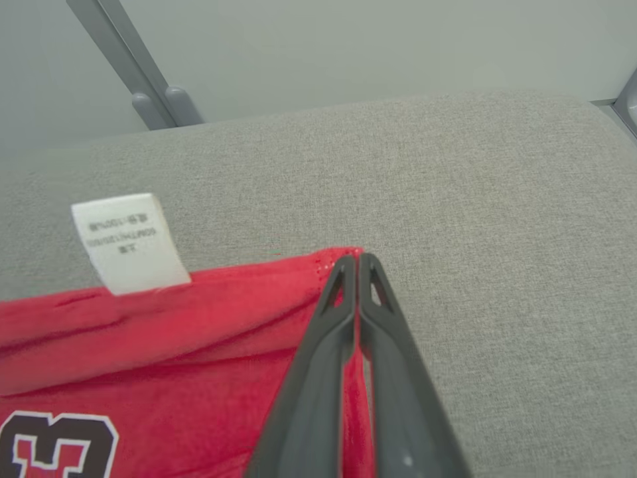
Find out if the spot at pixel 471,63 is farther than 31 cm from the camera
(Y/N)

Y

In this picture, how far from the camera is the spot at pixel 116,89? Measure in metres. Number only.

0.618

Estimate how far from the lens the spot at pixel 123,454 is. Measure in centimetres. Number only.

18.0

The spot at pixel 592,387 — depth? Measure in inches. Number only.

6.6

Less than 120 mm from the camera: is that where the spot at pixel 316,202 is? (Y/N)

N

